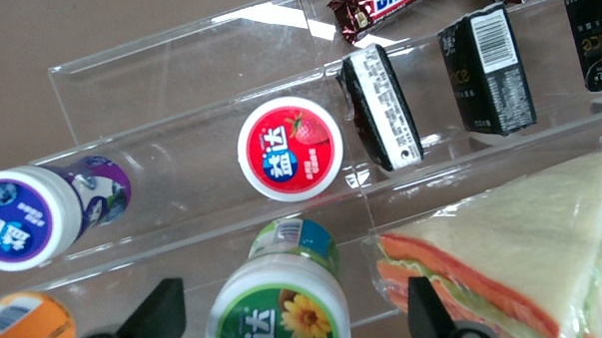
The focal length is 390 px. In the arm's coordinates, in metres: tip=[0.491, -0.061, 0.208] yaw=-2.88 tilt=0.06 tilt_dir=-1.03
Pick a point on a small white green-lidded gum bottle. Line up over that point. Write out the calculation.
Small white green-lidded gum bottle: at (279, 320)
Where the gripper would land: (299, 281)
Offset right in the picture ~ -0.007 m
Offset up in the picture ~ -0.010 m
Picture right, in the arm's axes = (cos(yaw), sin(yaw)) = (cos(-2.88), sin(-2.88)) = (-0.966, -0.259)
Picture up, in the arm's axes = (-sin(yaw), cos(yaw)) = (0.259, -0.966)
Move = offset right * picture right + offset up * picture up = -0.007 * (-0.966, -0.259) + (-0.010) * (0.259, -0.966) = (0.004, 0.011) m
New position = tip + move = (0.491, -0.061) + (0.004, 0.011) = (0.495, -0.050) m
Length of the move = sqrt(0.004**2 + 0.011**2) = 0.012 m
Lined up before the move (within 0.02 m)? 0.012 < 0.02, so yes
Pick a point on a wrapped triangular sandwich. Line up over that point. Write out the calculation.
Wrapped triangular sandwich: at (519, 244)
Where the gripper would land: (299, 281)
Offset right in the picture ~ 0.090 m
Offset up in the picture ~ 0.011 m
Picture right, in the arm's axes = (cos(yaw), sin(yaw)) = (cos(-2.88), sin(-2.88)) = (-0.966, -0.259)
Picture up, in the arm's axes = (-sin(yaw), cos(yaw)) = (0.259, -0.966)
Move = offset right * picture right + offset up * picture up = 0.090 * (-0.966, -0.259) + 0.011 * (0.259, -0.966) = (-0.084, -0.034) m
New position = tip + move = (0.491, -0.061) + (-0.084, -0.034) = (0.407, -0.095) m
Length of the move = sqrt((-0.084)**2 + (-0.034)**2) = 0.091 m
Lined up before the move (within 0.02 m)? 0.091 >= 0.02, so no
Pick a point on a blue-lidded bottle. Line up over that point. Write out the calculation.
Blue-lidded bottle: at (40, 213)
Where the gripper would land: (299, 281)
Offset right in the picture ~ -0.140 m
Offset up in the picture ~ 0.018 m
Picture right, in the arm's axes = (cos(yaw), sin(yaw)) = (cos(-2.88), sin(-2.88)) = (-0.966, -0.259)
Picture up, in the arm's axes = (-sin(yaw), cos(yaw)) = (0.259, -0.966)
Move = offset right * picture right + offset up * picture up = -0.140 * (-0.966, -0.259) + 0.018 * (0.259, -0.966) = (0.140, 0.019) m
New position = tip + move = (0.491, -0.061) + (0.140, 0.019) = (0.631, -0.042) m
Length of the move = sqrt(0.140**2 + 0.019**2) = 0.141 m
Lined up before the move (within 0.02 m)? 0.141 >= 0.02, so no
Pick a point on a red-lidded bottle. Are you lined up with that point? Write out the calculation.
Red-lidded bottle: at (292, 149)
Where the gripper would land: (299, 281)
Offset right in the picture ~ -0.006 m
Offset up in the picture ~ 0.049 m
Picture right, in the arm's axes = (cos(yaw), sin(yaw)) = (cos(-2.88), sin(-2.88)) = (-0.966, -0.259)
Picture up, in the arm's axes = (-sin(yaw), cos(yaw)) = (0.259, -0.966)
Move = offset right * picture right + offset up * picture up = -0.006 * (-0.966, -0.259) + 0.049 * (0.259, -0.966) = (0.018, -0.046) m
New position = tip + move = (0.491, -0.061) + (0.018, -0.046) = (0.509, -0.107) m
Length of the move = sqrt(0.018**2 + (-0.046)**2) = 0.049 m
Lined up (within 0.02 m)? 0.049 >= 0.02, so no
